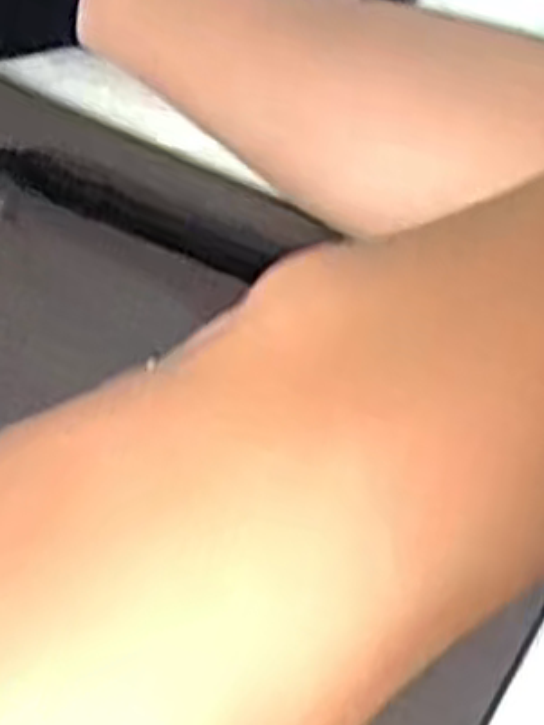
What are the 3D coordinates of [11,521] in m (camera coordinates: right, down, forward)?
(-0.029, 0.018, 0.149)

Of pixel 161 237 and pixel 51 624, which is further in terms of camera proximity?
pixel 161 237

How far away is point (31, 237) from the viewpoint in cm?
52.8

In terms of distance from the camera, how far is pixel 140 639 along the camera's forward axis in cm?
13.8

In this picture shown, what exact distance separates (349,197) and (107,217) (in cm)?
10.7

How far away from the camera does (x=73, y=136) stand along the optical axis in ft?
1.874

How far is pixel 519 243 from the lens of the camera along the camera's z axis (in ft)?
0.522

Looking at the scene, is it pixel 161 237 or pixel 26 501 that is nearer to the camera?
pixel 26 501

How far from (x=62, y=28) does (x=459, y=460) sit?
540mm

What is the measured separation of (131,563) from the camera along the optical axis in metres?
0.141

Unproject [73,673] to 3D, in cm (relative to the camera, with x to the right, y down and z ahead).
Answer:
(-2.0, 3.2, 13.7)

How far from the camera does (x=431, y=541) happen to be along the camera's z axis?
0.452 feet

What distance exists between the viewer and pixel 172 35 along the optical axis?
22.36 inches

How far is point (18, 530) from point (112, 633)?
18mm

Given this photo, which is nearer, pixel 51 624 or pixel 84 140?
pixel 51 624

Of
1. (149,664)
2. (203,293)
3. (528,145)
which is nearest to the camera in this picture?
(149,664)

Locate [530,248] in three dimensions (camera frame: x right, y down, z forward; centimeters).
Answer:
(3.3, -1.4, 15.8)

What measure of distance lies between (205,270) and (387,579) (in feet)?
1.225

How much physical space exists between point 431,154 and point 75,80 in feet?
0.744

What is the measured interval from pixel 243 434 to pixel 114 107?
1.597ft

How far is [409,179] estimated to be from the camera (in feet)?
1.542

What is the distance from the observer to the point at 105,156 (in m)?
0.557

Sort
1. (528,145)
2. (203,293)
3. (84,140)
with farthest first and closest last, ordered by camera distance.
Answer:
(84,140) → (203,293) → (528,145)
